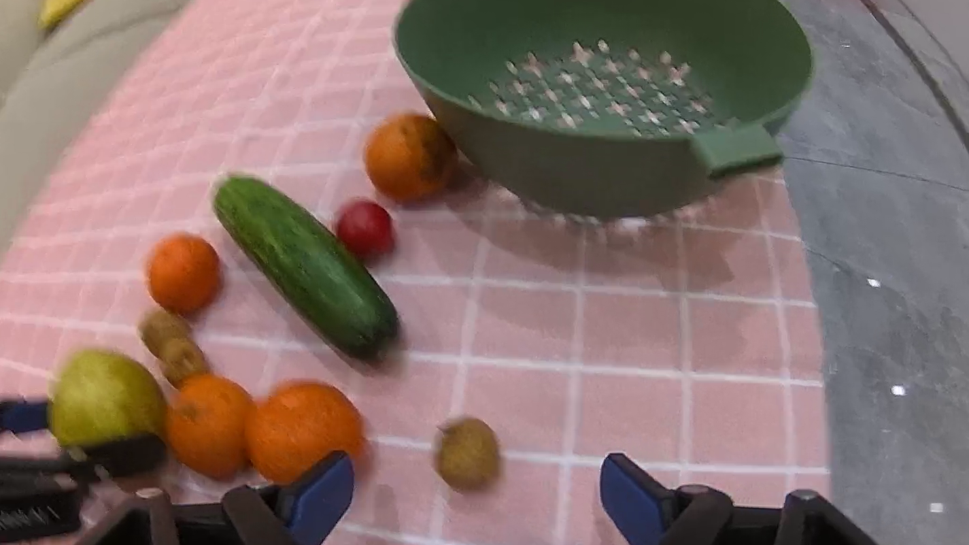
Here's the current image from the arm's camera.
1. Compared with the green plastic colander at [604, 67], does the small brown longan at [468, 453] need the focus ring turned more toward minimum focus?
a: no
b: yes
b
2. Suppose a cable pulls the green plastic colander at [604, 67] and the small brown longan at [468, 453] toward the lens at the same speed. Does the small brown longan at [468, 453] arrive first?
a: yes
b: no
a
